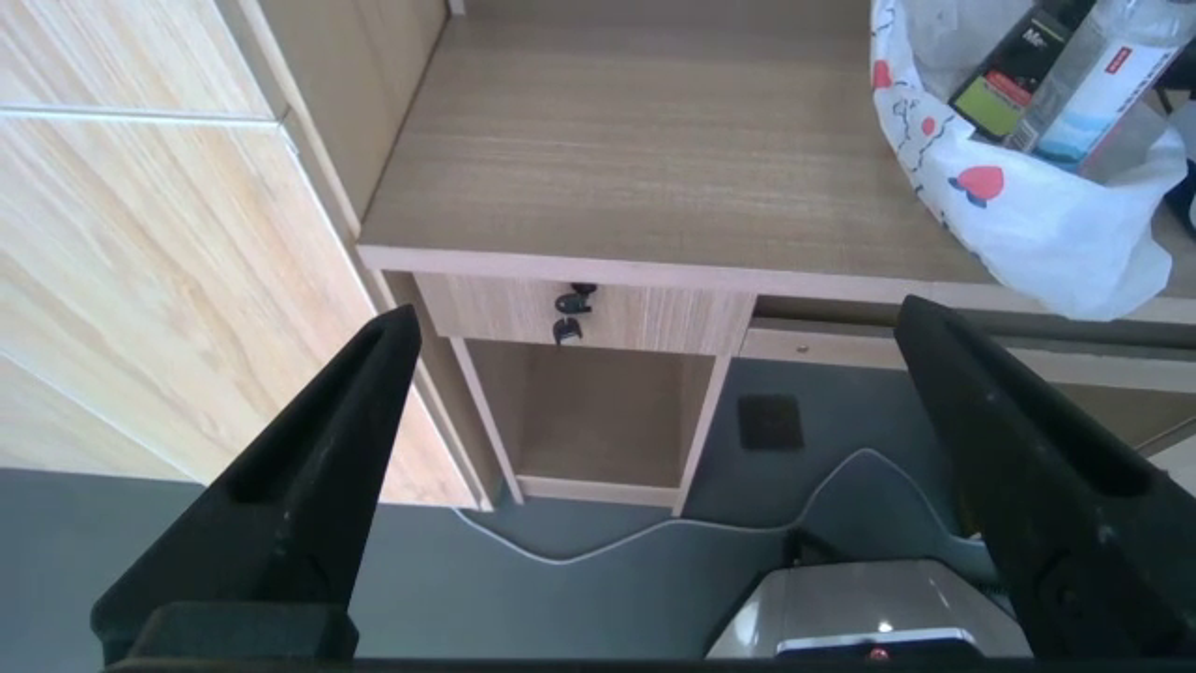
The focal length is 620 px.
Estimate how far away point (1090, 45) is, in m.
0.385
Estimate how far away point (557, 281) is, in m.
0.478
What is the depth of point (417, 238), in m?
0.469
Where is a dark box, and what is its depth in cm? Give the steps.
Pixel: (1011, 71)
Endpoints: (1004, 39), (1044, 75)
Apparent size = √((1044 − 1004)² + (75 − 39)²) = 54 px
True size ≈ 3.9 cm
Distance = focal length × true size / apparent size = 620 × 3.9 / 54 = 44.8 cm
